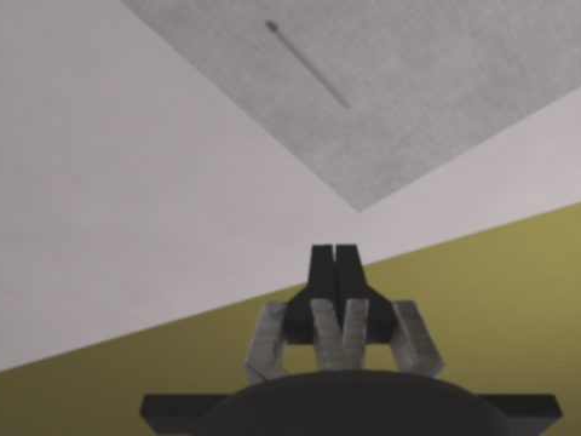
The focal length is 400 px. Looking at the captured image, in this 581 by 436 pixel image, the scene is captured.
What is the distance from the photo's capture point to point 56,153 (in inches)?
11.60

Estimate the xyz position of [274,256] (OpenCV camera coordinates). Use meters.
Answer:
(-0.015, 0.036, 0.378)

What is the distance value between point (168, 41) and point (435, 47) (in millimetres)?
156

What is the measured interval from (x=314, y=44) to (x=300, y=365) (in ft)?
6.940

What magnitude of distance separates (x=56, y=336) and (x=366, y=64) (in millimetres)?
499

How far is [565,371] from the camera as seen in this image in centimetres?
213.3

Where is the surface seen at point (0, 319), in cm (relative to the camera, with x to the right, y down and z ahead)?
(-34.8, 12.1, 47.7)

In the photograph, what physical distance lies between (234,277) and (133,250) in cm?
10.0

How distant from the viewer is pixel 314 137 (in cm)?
27.9

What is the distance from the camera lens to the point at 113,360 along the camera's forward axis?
2.148 metres

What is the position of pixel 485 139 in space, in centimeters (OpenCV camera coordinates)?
(13.8, -5.5, 27.7)

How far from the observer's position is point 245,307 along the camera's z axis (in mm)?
1723

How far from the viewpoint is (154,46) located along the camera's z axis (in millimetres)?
235

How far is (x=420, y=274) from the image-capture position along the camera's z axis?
4.995 feet

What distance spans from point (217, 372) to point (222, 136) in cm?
219.8

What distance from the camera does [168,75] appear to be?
0.248 m

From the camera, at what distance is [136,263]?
0.391 m
